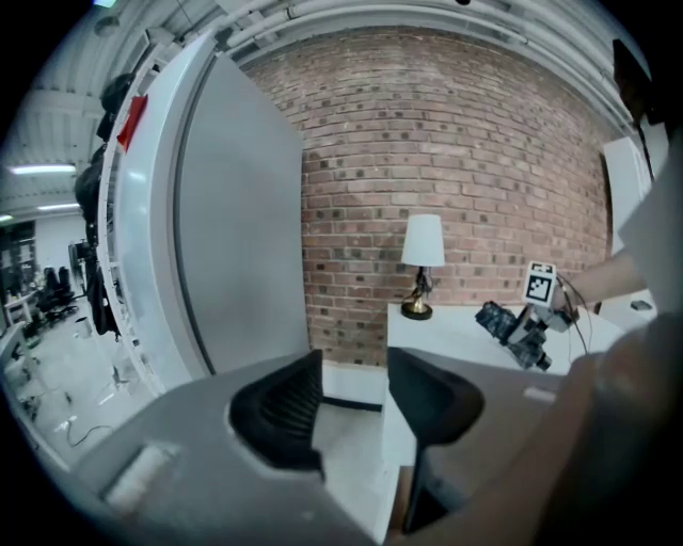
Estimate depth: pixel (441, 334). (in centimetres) 46.2 cm
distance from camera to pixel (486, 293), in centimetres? 61.2 cm
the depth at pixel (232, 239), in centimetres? 31.6 cm
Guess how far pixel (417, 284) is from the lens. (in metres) 0.583 m
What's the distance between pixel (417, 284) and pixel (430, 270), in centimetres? 12.3 cm
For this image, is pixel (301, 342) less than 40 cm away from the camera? no
